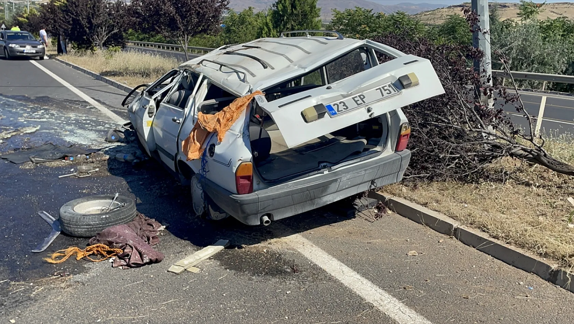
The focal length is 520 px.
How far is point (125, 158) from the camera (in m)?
7.73
